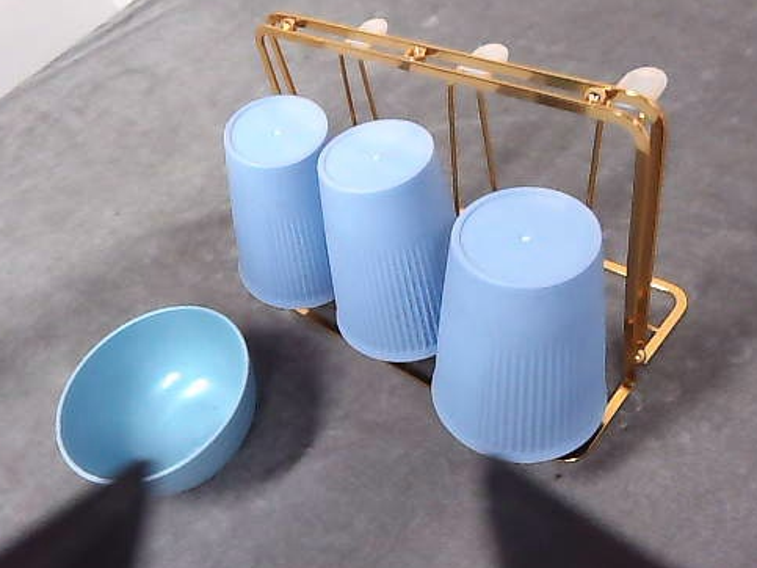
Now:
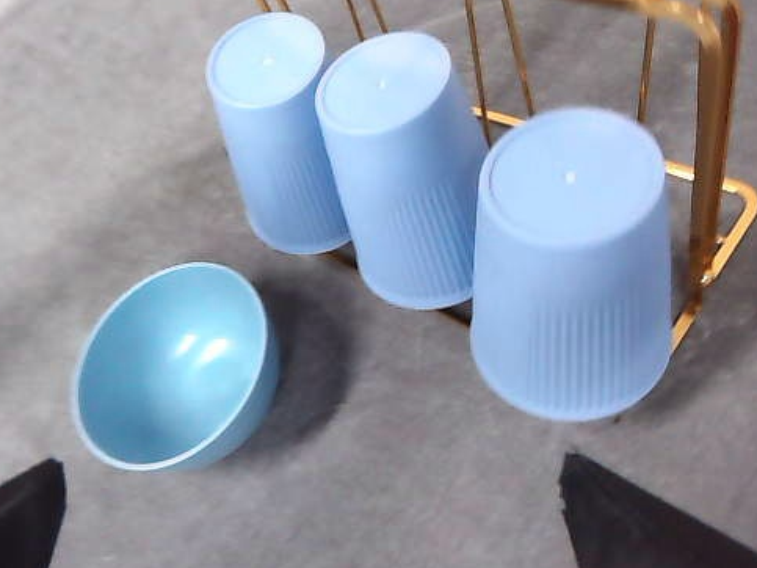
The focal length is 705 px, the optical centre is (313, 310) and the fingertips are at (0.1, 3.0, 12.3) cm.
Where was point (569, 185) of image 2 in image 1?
[525, 243]
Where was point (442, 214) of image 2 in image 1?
[416, 273]
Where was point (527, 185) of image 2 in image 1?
[491, 239]
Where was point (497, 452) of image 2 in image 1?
[450, 499]
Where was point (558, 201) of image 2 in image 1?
[516, 253]
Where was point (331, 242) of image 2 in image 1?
[314, 299]
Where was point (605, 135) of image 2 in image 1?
[556, 205]
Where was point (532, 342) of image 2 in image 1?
[486, 378]
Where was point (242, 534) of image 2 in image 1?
[202, 563]
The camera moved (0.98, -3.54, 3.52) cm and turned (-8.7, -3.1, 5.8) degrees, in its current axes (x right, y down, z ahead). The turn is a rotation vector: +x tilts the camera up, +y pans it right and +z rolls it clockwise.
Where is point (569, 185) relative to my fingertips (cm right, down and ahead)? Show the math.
Match in image 1: (525, 243)
Lens distortion: small
Without the rotation = (525, 243) rotated by (8.7, 3.1, -5.8) degrees = (560, 106)
Parallax in y = 106 - 185 = -79 px
Pixels from centre = 106 - 310 = -204 px
Depth = (focal length * move down - pixels from centre * move ahead) / parallax = (705 * (-3.54) - (-204) * 3.52) / (-79) = (-2495.7 - (-718.08)) / (-79) = -1777.62 / (-79) = 22.5 cm
Right of the camera = (x - centre x) * depth / focal length = (569 - 313) * 22.5 / 705 = 8.2 cm
Down from the camera = (y - centre y) * depth / focal length = (185 - 310) * 22.5 / 705 = -4.0 cm
Offset = (right, down, depth) - fingertips = (8.2, -4.0, 22.5) - (0.1, 3.0, 12.3) = (8.1, -7.0, 10.2) cm
Between the fingers? no
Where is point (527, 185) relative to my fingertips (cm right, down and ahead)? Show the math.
Match in image 1: (491, 239)
Lens distortion: small
Without the rotation = (491, 239) rotated by (8.7, 3.1, -5.8) degrees = (524, 106)
Parallax in y = 106 - 185 = -79 px
Pixels from centre = 106 - 310 = -204 px
Depth = (focal length * move down - pixels from centre * move ahead) / parallax = (705 * (-3.54) - (-204) * 3.52) / (-79) = (-2495.7 - (-718.08)) / (-79) = -1777.62 / (-79) = 22.5 cm
Right of the camera = (x - centre x) * depth / focal length = (527 - 313) * 22.5 / 705 = 6.8 cm
Down from the camera = (y - centre y) * depth / focal length = (185 - 310) * 22.5 / 705 = -4.0 cm
Offset = (right, down, depth) - fingertips = (6.8, -4.0, 22.5) - (0.1, 3.0, 12.3) = (6.7, -7.0, 10.2) cm
Between the fingers? no
